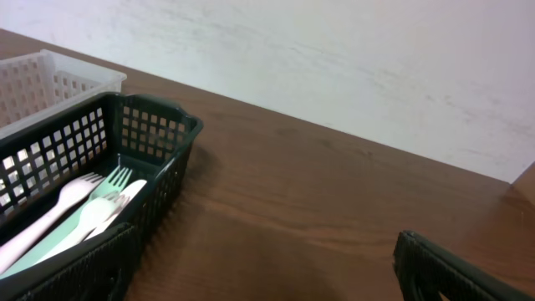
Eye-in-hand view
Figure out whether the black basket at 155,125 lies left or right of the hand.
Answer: left
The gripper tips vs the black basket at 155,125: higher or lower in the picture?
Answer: lower
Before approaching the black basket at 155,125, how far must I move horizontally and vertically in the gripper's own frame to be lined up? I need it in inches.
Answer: left by 5.4 and down by 1.6
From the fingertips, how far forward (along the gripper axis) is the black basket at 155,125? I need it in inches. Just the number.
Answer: 9.6
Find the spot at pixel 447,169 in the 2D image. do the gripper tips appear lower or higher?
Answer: lower
